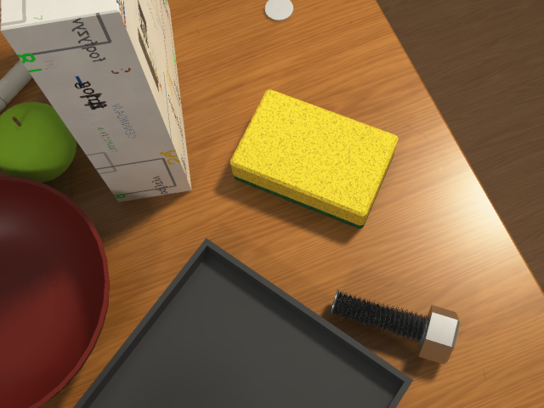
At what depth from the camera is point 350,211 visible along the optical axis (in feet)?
1.547

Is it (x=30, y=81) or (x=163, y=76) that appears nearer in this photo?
(x=163, y=76)

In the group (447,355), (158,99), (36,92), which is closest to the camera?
(158,99)

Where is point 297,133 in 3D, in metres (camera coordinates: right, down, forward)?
(0.018, -0.052, 0.494)

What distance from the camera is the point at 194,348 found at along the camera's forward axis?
0.466 meters

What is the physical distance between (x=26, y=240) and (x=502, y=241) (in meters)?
0.344

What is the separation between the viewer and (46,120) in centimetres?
48.3

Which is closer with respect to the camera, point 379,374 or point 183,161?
point 379,374

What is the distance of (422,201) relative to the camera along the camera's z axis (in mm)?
501

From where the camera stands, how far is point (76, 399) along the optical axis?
0.460m

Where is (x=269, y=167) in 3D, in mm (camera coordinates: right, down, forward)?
(-2, -26, 485)

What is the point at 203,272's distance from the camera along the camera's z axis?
1.593 ft

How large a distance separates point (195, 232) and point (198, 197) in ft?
0.091

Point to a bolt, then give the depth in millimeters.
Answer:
(407,325), 446 millimeters

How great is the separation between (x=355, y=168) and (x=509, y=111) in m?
1.163

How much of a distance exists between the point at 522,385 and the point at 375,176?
17.0 cm

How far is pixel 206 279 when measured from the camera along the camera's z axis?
484 millimetres

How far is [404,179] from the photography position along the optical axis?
0.508 m
